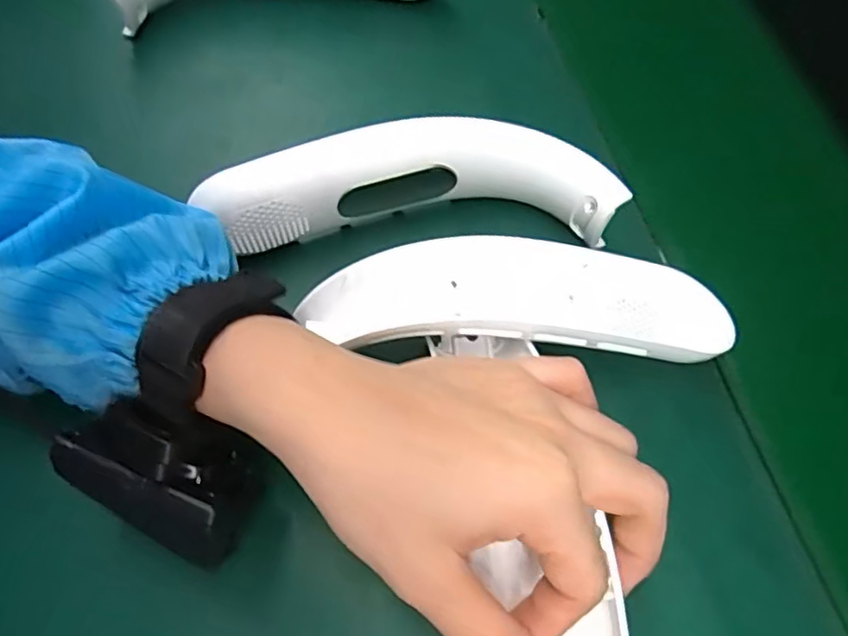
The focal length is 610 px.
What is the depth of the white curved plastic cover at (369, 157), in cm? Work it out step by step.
Opposite edges: (188, 197), (629, 188)
Real size ≈ 21.5 cm
Size in the image = √((629 - 188)² + (197 - 188)²) = 441 px
Distance from the camera = focal length · real size / size in the image = 610 · 21.5 / 441 = 29.7 cm
